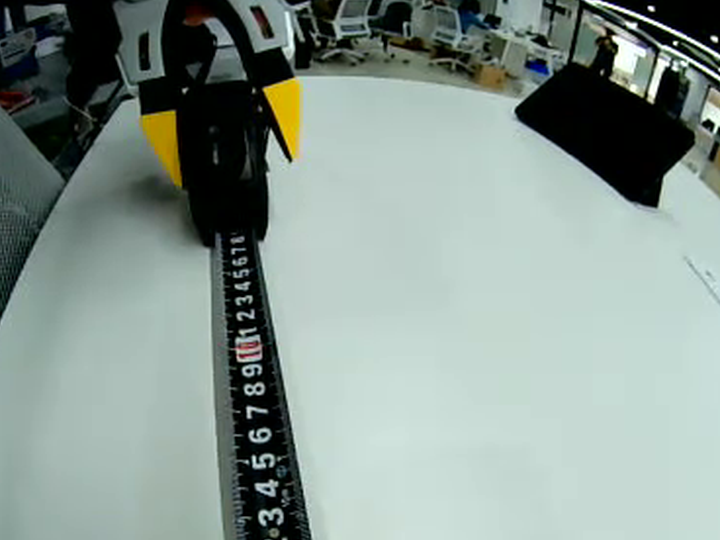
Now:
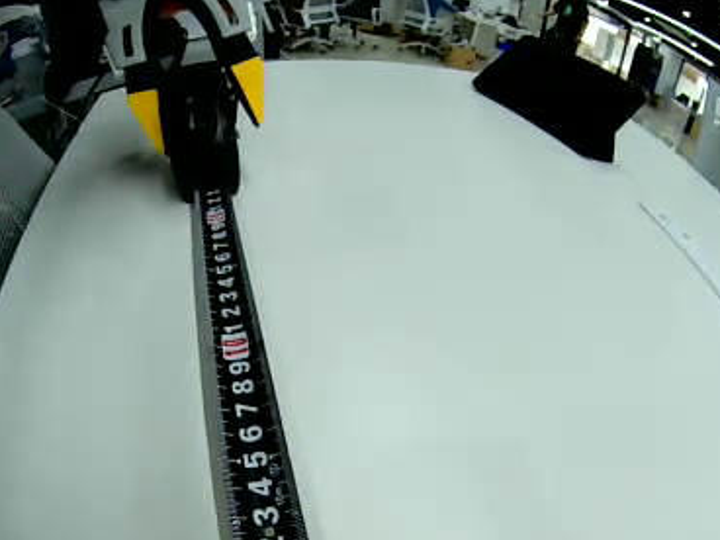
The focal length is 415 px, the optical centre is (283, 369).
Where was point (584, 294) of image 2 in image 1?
[632, 370]
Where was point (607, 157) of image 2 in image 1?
[652, 202]
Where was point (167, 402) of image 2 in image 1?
[176, 494]
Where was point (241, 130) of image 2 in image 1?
[272, 163]
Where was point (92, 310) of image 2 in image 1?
[96, 368]
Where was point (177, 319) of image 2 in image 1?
[190, 391]
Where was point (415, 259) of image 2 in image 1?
[461, 328]
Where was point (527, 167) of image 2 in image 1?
[574, 212]
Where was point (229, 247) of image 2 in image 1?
[254, 304]
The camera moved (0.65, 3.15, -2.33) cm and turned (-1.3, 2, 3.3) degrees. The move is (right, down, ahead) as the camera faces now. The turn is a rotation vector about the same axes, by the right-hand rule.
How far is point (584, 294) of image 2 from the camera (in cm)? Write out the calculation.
Match in image 1: (632, 370)
Lens distortion: too large to triangulate
Estimated depth ≈ 20.4 cm
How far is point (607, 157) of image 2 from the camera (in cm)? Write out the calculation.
Match in image 1: (652, 202)
Lens distortion: too large to triangulate
Estimated depth ≈ 32.7 cm
